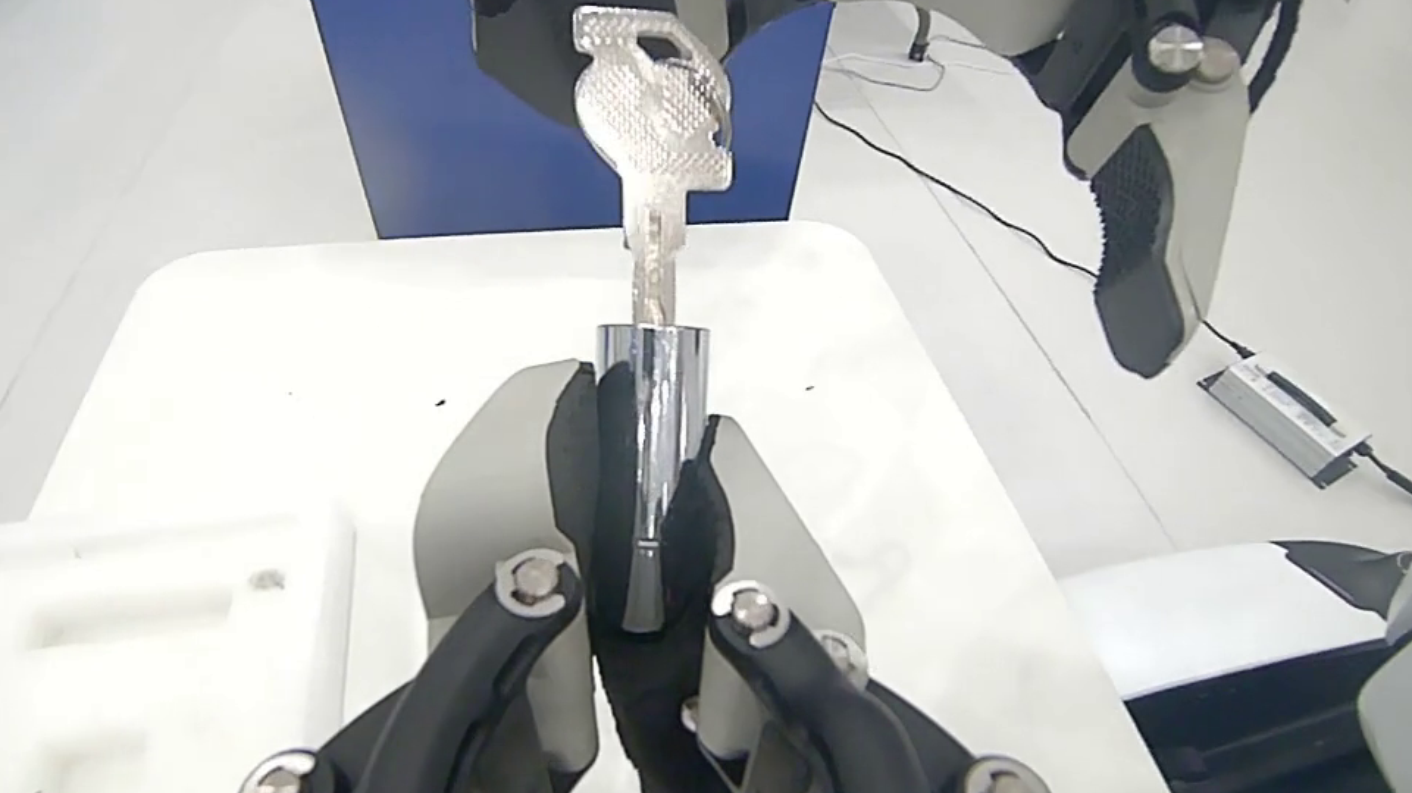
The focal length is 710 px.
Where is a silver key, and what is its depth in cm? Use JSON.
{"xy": [654, 122], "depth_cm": 11.7}
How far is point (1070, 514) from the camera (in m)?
1.173
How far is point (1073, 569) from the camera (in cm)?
110.7
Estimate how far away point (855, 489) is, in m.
0.442
